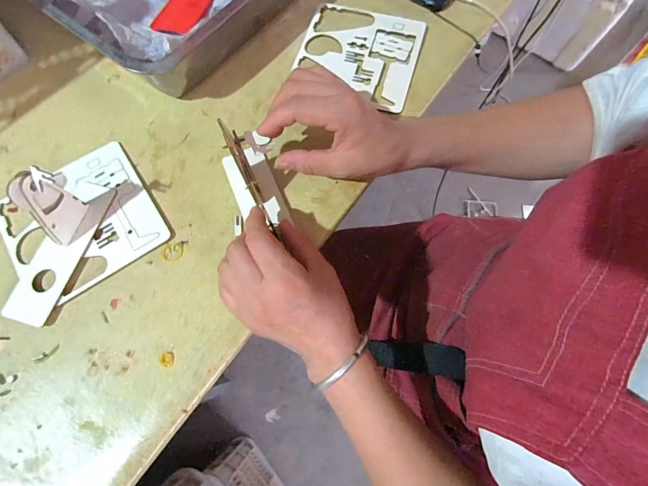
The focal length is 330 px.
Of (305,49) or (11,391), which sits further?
(305,49)

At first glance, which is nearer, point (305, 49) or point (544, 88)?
point (305, 49)

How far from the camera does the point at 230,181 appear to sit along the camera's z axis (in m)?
0.354

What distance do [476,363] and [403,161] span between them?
0.185m

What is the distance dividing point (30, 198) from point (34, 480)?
0.763ft

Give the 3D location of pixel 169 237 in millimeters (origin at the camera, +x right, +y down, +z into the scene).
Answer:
(-157, -5, 335)

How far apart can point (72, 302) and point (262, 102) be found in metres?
0.288

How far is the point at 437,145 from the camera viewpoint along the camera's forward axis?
31.4 centimetres

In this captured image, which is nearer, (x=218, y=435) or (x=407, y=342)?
(x=407, y=342)

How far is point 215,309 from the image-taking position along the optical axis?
0.310m

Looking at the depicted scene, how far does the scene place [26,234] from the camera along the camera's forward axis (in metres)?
0.339

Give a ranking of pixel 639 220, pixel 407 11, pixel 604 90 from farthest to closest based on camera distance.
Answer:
pixel 407 11, pixel 604 90, pixel 639 220

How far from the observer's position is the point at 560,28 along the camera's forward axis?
114.0cm

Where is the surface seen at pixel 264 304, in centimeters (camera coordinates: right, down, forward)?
(-4.6, 4.8, 25.8)

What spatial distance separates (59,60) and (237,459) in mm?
835

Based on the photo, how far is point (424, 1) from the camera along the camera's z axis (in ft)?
1.444

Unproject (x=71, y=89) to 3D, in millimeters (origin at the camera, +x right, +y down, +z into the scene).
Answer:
(-308, -188, 405)

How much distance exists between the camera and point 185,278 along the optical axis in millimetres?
325

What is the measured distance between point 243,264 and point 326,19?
1.195 ft

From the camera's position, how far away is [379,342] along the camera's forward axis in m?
0.456

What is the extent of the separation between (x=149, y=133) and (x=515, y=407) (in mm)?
430

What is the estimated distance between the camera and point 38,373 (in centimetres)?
29.6

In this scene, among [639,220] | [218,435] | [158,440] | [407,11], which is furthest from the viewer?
[218,435]
